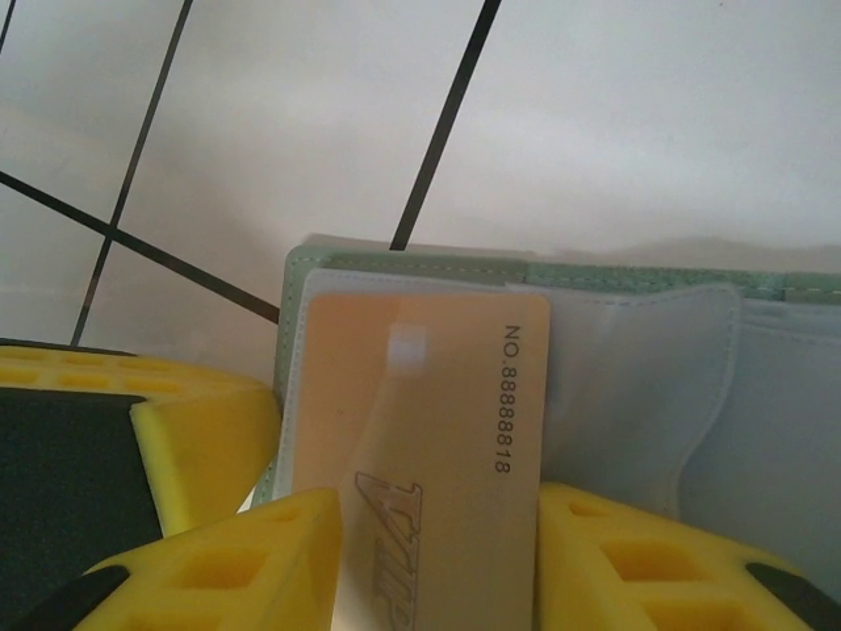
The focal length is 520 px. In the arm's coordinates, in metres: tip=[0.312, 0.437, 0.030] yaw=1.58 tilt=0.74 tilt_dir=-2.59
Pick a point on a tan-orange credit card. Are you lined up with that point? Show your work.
Tan-orange credit card: pixel (418, 420)
Where the gripper would land if it went straight down: (431, 512)
Gap right in the picture ≈ -0.002 m
Gap up in the picture ≈ 0.017 m
Picture right, in the arm's axes = (cos(yaw), sin(yaw)) = (cos(1.58), sin(1.58)) = (-0.009, 1.000)
Picture up, in the arm's axes = (-sin(yaw), cos(yaw)) = (-1.000, -0.009)
Move = gap right * picture right + gap up * picture up = -0.002 * (-0.009, 1.000) + 0.017 * (-1.000, -0.009) = (-0.017, -0.002) m
Target = tip + move = (0.312, 0.437) + (-0.017, -0.002) = (0.295, 0.435) m
Distance to move = sqrt((-0.017)^2 + (-0.002)^2) = 0.017 m
Lined up (within 0.02 m)? 0.017 < 0.02, so yes
